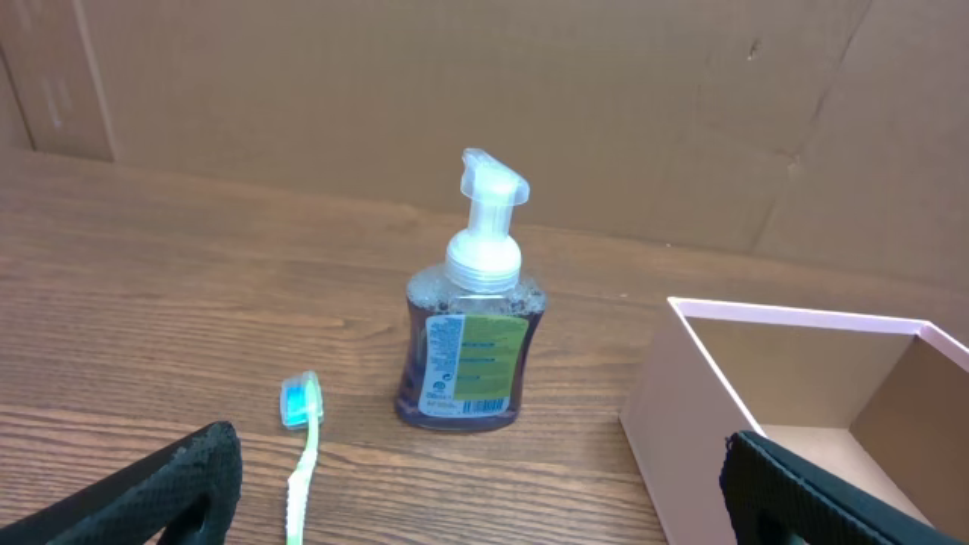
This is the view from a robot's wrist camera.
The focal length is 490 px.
8 cm forward along the gripper axis — would that still leave it short of the container located at (677,412)? Answer in JSON.
Answer: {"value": true}
Relative to the TCP, is the container located at (677,412) off to the right? Answer in JSON.
Answer: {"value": true}
